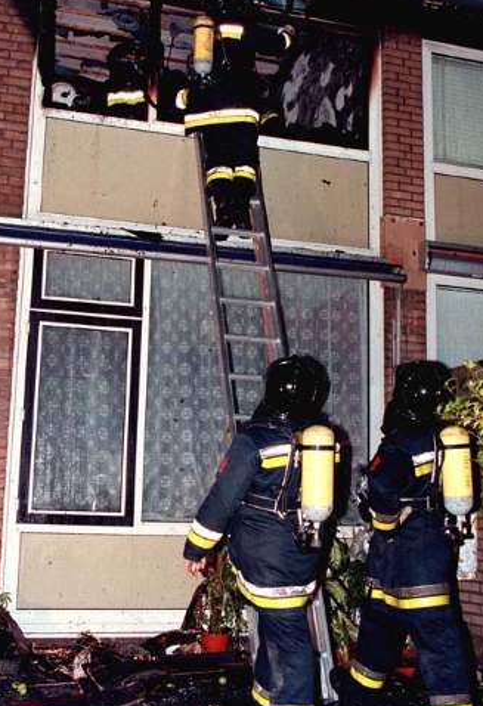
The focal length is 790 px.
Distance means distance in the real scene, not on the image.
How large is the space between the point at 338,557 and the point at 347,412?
1.42m

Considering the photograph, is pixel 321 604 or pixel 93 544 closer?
pixel 321 604

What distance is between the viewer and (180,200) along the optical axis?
6789 millimetres

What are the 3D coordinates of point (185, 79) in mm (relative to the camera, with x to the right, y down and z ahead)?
(-505, -2464, 7069)

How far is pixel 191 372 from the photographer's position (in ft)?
21.6

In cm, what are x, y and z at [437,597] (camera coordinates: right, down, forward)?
(99, 123, 404)

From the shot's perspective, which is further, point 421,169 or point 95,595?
point 421,169

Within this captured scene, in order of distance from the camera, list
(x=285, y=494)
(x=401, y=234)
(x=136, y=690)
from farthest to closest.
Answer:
(x=401, y=234), (x=136, y=690), (x=285, y=494)

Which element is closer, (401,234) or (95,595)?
(95,595)

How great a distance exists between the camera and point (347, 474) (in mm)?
6732

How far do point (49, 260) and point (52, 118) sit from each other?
1.23 meters

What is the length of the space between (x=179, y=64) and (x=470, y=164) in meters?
2.95

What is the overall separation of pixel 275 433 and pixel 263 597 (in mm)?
796

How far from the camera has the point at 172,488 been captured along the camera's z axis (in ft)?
21.0

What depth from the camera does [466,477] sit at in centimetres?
410

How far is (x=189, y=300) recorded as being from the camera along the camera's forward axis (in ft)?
21.9

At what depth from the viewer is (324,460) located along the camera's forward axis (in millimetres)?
3801

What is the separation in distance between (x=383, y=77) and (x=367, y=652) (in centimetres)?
531

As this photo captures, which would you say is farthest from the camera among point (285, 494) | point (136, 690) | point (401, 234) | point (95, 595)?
point (401, 234)

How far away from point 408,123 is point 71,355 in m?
3.87

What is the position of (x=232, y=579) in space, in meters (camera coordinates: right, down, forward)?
(-0.06, 1.64, 5.77)

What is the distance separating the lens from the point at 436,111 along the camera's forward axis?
7.69 m

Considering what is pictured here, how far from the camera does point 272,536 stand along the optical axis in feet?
12.9
